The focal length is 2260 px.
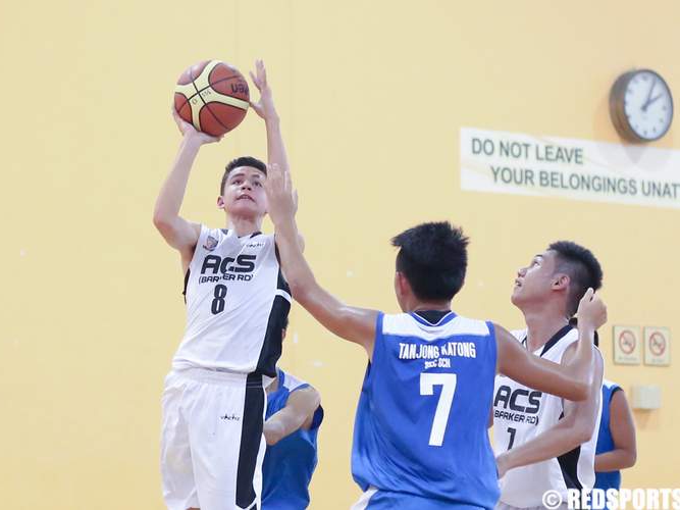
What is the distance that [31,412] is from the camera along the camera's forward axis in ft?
39.2

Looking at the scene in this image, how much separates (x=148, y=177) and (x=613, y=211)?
3.95 m

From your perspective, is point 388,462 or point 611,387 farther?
point 611,387

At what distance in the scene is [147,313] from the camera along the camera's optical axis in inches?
495

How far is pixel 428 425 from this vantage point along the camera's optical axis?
6051mm

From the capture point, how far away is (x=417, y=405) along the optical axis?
6082 mm

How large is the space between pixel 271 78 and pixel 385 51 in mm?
1012

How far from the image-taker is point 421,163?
14219 mm

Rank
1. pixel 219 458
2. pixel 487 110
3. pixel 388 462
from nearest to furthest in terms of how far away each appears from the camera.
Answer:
1. pixel 388 462
2. pixel 219 458
3. pixel 487 110

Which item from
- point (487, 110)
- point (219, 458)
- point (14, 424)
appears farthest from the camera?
point (487, 110)

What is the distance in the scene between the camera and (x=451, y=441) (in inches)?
238

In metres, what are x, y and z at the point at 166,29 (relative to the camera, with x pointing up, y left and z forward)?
(1.30, 1.00, 13.01)

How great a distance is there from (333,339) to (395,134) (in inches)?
58.0

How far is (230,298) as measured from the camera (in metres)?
8.76

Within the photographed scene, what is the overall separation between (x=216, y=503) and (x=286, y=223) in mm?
2319

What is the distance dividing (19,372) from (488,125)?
411cm

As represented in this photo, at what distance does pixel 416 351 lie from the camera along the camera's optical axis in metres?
6.16

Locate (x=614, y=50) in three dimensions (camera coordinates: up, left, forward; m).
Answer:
(1.41, -1.89, 15.54)

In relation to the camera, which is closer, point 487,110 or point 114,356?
point 114,356

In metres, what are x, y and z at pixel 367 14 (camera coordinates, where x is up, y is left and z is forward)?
(1.50, -0.17, 14.09)

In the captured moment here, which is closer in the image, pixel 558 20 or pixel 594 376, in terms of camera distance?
pixel 594 376

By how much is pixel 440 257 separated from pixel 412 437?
56 cm

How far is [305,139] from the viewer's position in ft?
44.4
